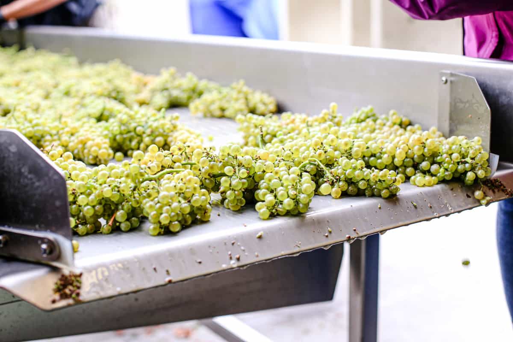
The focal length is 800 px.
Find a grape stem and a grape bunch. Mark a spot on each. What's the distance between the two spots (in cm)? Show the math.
Grape stem: pixel (162, 174), depth ≈ 86.7 cm
Grape bunch: pixel (233, 102), depth ≈ 142.9 cm
Gap across the image ≈ 13.9 cm
Depth gap = 142.9 - 86.7 = 56.2 cm
Total distance = sqrt(gap across the image^2 + depth gap^2) = sqrt(13.9^2 + 56.2^2) = 57.9 cm
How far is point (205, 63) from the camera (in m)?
1.678
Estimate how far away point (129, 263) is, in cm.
79.1
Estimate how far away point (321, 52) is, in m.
1.327
